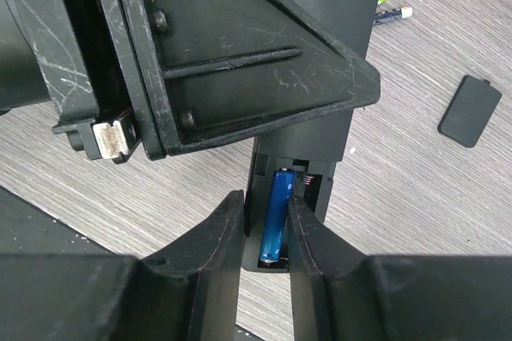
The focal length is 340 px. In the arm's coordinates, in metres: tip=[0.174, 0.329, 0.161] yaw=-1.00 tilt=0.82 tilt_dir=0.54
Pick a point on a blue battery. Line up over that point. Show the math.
Blue battery: at (283, 177)
Spot straight below the gripper: (264, 202)
Gap right in the picture ≈ 0.007 m
Gap up in the picture ≈ 0.013 m
Picture right, in the arm's axes = (cos(yaw), sin(yaw)) = (cos(-1.00), sin(-1.00)) = (0.540, -0.841)
Picture up, in the arm's axes = (-sin(yaw), cos(yaw)) = (0.841, 0.540)
Move = gap right × picture right + gap up × picture up = 0.007 × (0.540, -0.841) + 0.013 × (0.841, 0.540) = (0.015, 0.001) m
Goal = tip + move = (0.174, 0.329) + (0.015, 0.001) = (0.189, 0.330) m
Distance to move = √(0.015² + 0.001²) = 0.015 m
Lined up before moving (within 0.02 m)? 0.015 < 0.02, so yes
